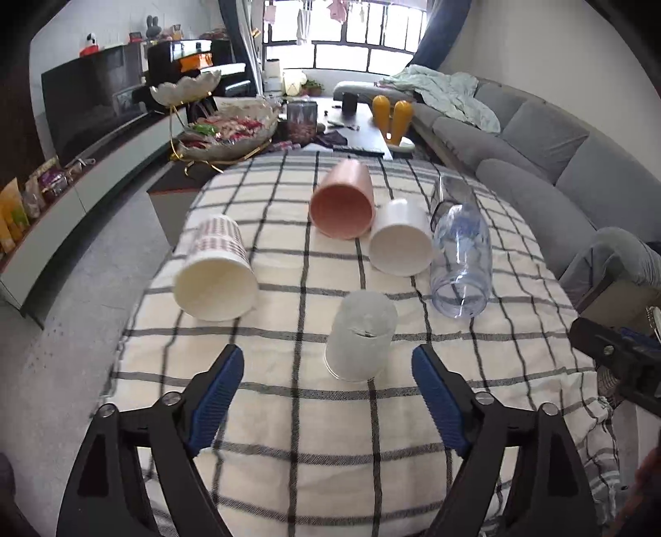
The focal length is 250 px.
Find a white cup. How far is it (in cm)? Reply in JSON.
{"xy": [400, 239], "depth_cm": 23.3}
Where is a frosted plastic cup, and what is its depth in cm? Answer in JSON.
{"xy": [366, 319], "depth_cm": 15.6}
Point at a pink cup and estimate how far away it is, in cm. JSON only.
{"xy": [343, 200], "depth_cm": 27.4}
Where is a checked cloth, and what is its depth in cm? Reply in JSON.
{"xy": [310, 452], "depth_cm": 15.2}
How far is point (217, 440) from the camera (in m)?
0.15
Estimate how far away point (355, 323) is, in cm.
15.5
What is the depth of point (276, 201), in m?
0.34
